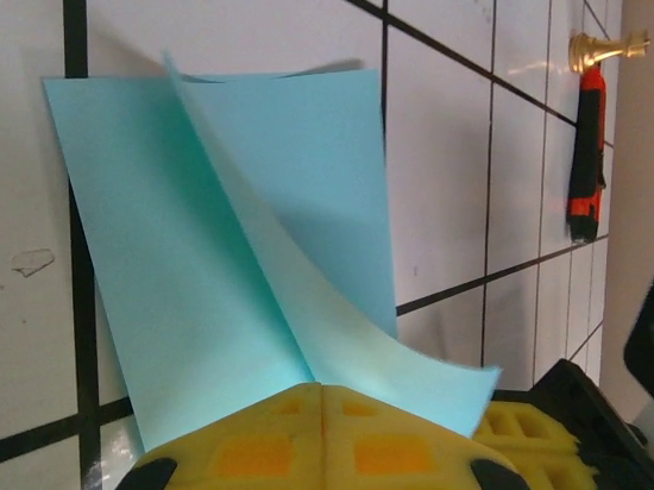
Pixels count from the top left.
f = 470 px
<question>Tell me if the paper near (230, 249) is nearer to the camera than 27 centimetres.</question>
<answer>Yes</answer>
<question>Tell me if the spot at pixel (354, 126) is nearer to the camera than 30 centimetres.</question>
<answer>Yes</answer>
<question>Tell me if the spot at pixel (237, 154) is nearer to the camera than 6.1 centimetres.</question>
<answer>No</answer>
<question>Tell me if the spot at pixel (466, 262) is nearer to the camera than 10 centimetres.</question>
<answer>No</answer>
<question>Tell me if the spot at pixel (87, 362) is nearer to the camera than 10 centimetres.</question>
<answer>Yes</answer>
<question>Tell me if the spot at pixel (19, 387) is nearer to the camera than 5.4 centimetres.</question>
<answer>No</answer>
